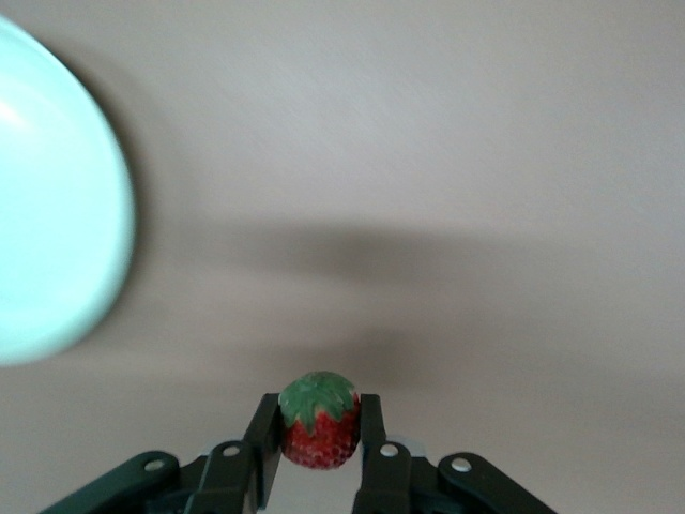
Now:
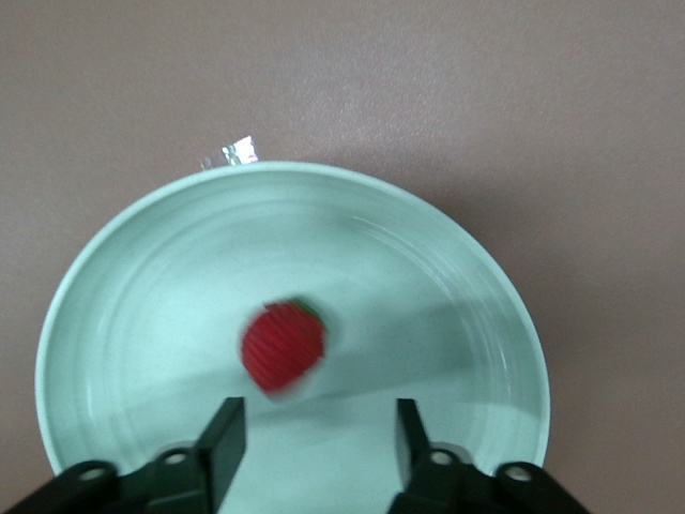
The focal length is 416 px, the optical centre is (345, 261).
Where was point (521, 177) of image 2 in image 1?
[170, 100]
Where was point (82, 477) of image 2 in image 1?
on the gripper
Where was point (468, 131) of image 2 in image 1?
[145, 54]
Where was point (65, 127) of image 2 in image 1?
out of view
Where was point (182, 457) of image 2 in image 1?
on the gripper
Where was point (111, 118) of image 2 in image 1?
out of view
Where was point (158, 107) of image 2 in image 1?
out of view
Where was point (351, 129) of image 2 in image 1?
[70, 16]
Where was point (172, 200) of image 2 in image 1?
out of view
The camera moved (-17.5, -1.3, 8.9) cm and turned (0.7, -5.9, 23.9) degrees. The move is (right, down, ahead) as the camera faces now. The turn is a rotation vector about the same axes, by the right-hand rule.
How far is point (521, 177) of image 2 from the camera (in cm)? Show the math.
In image 1: (170, 100)
Lens distortion: small
With the camera's turn undone = (170, 100) rotated by (-0.7, 5.9, -23.9) degrees = (172, 185)
Parallax in x = 172 - 521 = -349 px
Pixels from centre = 172 - 345 = -173 px
Depth = (focal length * move right - pixels from centre * move ahead) / parallax = (416 * (-17.5) - (-173) * 8.9) / (-349) = (-7280 - (-1539.7)) / (-349) = -5740.3 / (-349) = 16.4 cm
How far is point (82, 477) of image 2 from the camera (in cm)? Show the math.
In image 1: it moves with the camera, so can't triangulate
Estimated depth: about 10.2 cm
